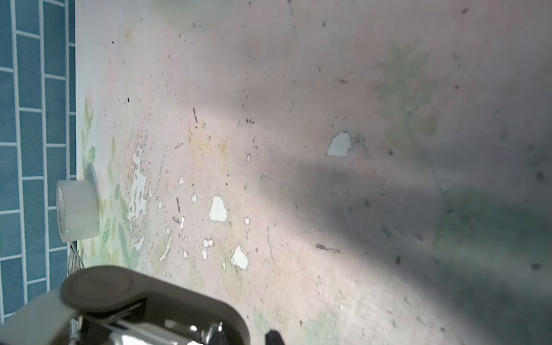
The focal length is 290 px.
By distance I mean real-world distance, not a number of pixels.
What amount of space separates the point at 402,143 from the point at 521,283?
5.2 centimetres

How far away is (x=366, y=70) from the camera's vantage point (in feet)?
0.400

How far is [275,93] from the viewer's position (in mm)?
155

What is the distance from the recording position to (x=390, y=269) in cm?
11.7

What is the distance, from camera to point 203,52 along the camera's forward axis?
202mm

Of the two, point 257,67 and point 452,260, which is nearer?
point 452,260

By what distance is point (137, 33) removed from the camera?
28.4 cm

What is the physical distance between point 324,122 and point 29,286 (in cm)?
74.0

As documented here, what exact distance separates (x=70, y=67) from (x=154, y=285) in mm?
616

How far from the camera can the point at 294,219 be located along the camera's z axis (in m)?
0.149

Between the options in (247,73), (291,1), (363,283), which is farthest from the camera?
(247,73)

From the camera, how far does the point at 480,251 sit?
9.8 centimetres

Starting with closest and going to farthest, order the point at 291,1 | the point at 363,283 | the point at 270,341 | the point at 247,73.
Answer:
the point at 270,341, the point at 363,283, the point at 291,1, the point at 247,73

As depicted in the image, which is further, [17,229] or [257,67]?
[17,229]

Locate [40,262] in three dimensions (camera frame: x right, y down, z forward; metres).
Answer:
(-0.513, 0.183, 0.562)

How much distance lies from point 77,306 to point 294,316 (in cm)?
10.2

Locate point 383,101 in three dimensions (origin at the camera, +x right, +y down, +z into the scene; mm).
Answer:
(40, -25, 118)

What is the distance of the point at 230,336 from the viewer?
97 millimetres

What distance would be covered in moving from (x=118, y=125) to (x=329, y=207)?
0.304 metres

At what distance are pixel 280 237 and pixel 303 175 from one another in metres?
0.035

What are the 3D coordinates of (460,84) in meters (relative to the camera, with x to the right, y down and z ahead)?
(0.058, -0.026, 0.101)

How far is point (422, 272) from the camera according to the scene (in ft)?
0.360
